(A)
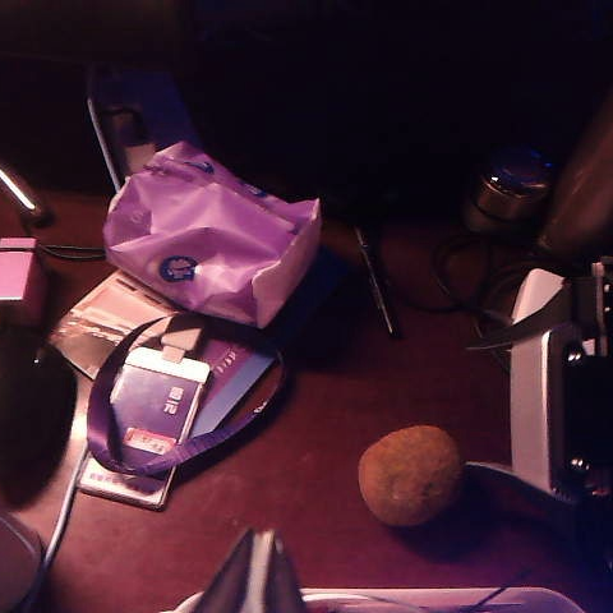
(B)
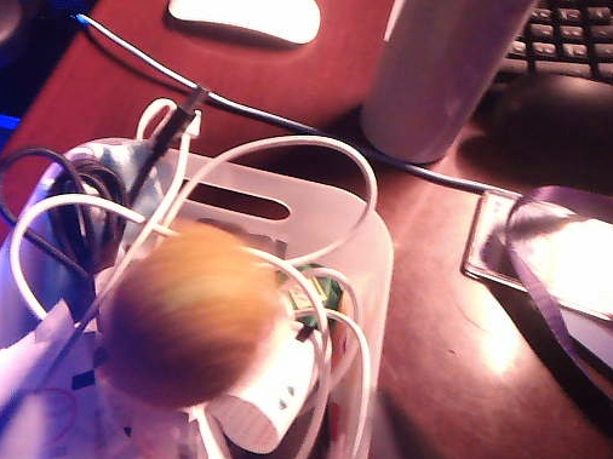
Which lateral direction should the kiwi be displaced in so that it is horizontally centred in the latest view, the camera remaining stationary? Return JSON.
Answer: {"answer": "right"}
